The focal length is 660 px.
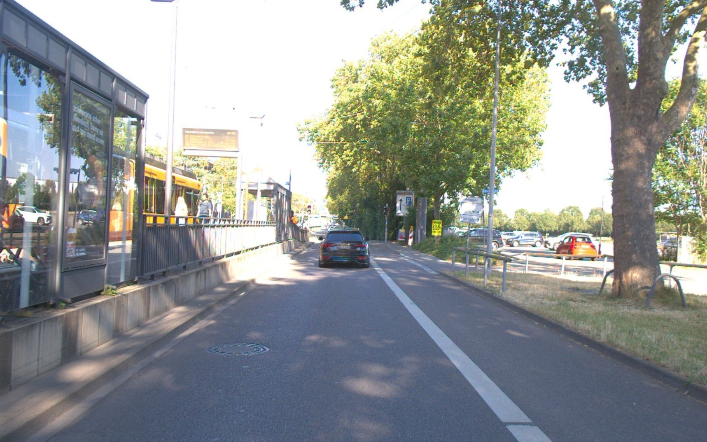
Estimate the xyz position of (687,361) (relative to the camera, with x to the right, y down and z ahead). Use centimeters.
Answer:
(348, 140, 694)

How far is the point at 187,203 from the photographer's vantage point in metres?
26.1

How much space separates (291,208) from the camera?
37512 millimetres

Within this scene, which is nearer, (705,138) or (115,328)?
(115,328)

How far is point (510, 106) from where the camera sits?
40626mm

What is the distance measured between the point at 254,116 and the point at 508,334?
1678cm

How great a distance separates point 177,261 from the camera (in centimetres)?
1148

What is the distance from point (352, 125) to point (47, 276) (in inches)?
1825

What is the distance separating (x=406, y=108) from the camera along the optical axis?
125ft

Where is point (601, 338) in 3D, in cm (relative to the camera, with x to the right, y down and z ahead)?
(323, 146, 866)

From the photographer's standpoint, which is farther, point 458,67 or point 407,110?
point 407,110

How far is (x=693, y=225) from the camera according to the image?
122 ft

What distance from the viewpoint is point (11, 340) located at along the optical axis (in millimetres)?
5355

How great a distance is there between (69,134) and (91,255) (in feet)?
4.66

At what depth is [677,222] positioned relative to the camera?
119 feet

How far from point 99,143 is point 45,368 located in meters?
2.68

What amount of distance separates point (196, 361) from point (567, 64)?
17173mm

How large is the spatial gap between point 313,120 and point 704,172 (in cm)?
3346

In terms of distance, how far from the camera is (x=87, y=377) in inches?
236

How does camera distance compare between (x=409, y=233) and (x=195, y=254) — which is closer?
(x=195, y=254)

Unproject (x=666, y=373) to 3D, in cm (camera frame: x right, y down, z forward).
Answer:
(323, 150, 688)

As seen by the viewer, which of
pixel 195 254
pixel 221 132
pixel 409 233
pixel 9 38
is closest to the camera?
pixel 9 38

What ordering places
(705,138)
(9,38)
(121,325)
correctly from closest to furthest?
(9,38) → (121,325) → (705,138)
